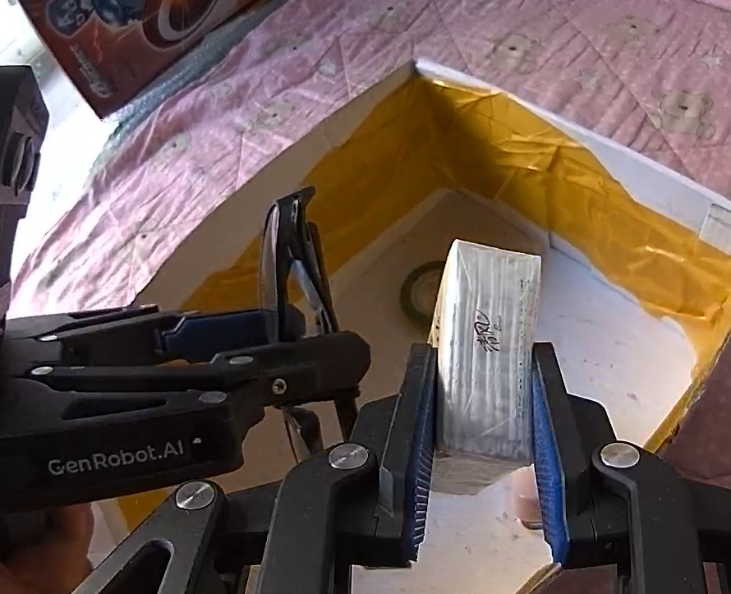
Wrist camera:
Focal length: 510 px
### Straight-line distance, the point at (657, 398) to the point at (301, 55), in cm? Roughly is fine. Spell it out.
fifty centimetres

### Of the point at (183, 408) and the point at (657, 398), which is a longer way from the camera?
the point at (657, 398)

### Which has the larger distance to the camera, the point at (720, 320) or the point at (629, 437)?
the point at (629, 437)

